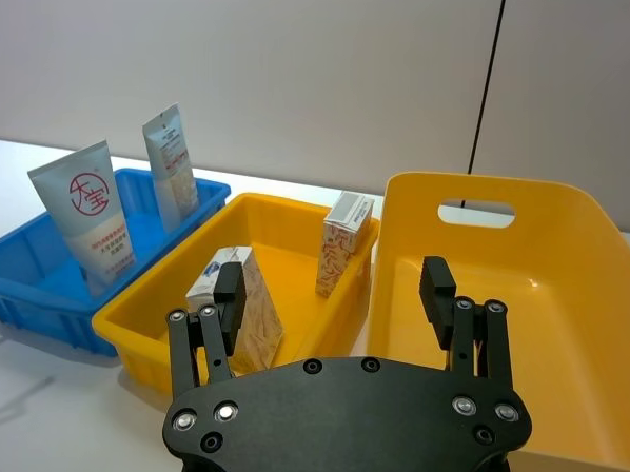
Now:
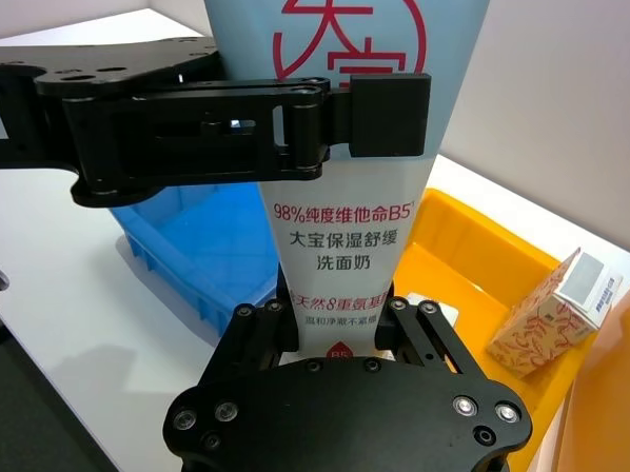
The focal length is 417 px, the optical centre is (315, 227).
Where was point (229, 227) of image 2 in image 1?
hidden
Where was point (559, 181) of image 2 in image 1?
[355, 168]
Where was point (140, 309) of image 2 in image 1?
[15, 359]
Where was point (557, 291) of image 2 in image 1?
[326, 218]
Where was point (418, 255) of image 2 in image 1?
[257, 249]
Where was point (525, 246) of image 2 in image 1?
[318, 208]
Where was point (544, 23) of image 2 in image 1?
[292, 62]
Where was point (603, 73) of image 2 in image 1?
[342, 84]
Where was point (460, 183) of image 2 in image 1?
[287, 194]
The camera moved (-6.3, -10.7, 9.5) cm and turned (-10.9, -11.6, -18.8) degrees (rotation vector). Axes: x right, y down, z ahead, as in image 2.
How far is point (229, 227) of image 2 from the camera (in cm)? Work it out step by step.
Match in image 1: hidden, so can't triangulate
Estimated depth ≈ 42.5 cm
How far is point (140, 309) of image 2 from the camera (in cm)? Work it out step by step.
Match in image 1: (15, 359)
Lens distortion: small
Corrected for the turn = (15, 359) rotated by (10.9, 11.6, 18.8) degrees = (121, 191)
Disparity in y = 191 - 309 = -118 px
Pixels from centre = 191 - 227 = -36 px
Depth = (focal length * move down - pixels from centre * move ahead) / disparity = (417 * (-10.7) - (-36) * 9.5) / (-118) = (-4461.9 - (-342)) / (-118) = -4119.9 / (-118) = 34.9 cm
